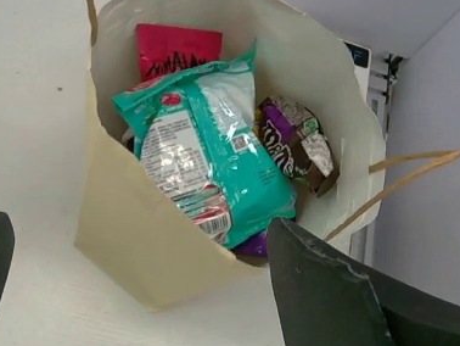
Exercise: find the lateral displacement from the fingertips to the red packet at (179, 54).
0.8 inches to the right
How much left-right adjustment before the fingers are lined up with the paper bag at (115, 204)?
1.0 inches to the left
Give me the side offset to the dark purple packet at (293, 141), measured from the fingertips.
4.3 inches to the right
Is the fingertip distance to the teal packet at (201, 158) shorter than 20 inches? Write 1 for yes and 0 for no.
1
